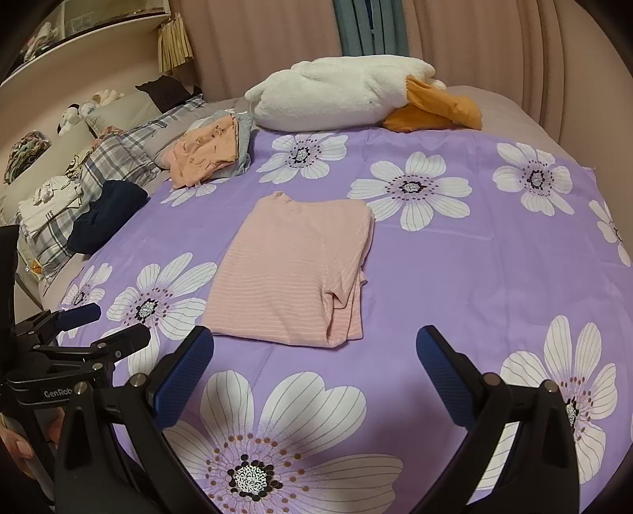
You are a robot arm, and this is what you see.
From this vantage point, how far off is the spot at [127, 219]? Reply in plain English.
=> From the lens, the spot at [127, 219] is about 60.4 centimetres away.
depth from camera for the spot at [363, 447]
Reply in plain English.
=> From the lens, the spot at [363, 447] is about 16.4 centimetres away.
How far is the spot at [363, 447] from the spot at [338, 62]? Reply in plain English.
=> The direct distance between the spot at [363, 447] and the spot at [338, 62] works out to 71.7 centimetres.
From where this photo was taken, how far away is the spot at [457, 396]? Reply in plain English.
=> Looking through the camera, the spot at [457, 396] is about 6.8 centimetres away.
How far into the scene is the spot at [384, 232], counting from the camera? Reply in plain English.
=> The spot at [384, 232] appears at a camera distance of 35.6 centimetres.
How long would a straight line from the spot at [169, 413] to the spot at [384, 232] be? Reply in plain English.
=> The distance from the spot at [169, 413] to the spot at [384, 232] is 34.6 centimetres.
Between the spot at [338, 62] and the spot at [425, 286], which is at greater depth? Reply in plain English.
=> Between the spot at [338, 62] and the spot at [425, 286], the more distant from the lens is the spot at [338, 62].
